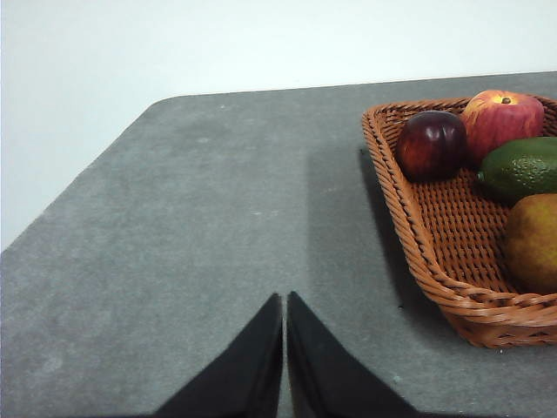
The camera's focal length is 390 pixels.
I want to know how far the dark red fruit near 431,144 is from the camera.
34.7 centimeters
How much distance separates the camera from the surface at 204,44?
66.5 centimeters
Along the camera's optical axis, how much farther is the surface at 71,85 than the surface at 476,118?
34.9 centimeters
which is nearer, the surface at 392,233 or the surface at 33,205
the surface at 392,233
